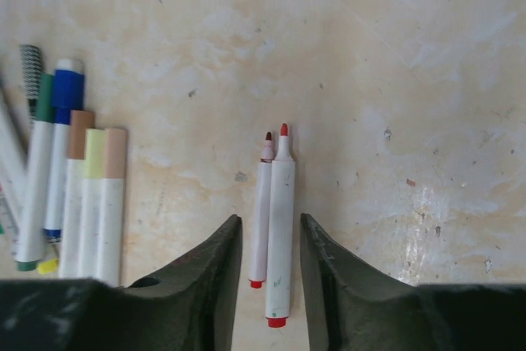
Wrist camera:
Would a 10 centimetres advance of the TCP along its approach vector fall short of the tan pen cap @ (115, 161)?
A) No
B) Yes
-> A
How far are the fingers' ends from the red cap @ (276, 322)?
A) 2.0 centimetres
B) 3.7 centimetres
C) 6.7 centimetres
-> C
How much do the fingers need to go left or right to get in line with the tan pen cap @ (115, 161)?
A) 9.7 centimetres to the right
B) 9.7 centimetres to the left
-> B
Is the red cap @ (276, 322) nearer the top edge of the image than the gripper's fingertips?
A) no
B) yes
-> A
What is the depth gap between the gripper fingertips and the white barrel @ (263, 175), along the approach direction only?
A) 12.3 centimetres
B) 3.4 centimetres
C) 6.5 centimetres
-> B
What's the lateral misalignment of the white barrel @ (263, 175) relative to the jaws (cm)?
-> 0.5 centimetres to the left.
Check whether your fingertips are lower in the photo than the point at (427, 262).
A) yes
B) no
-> B
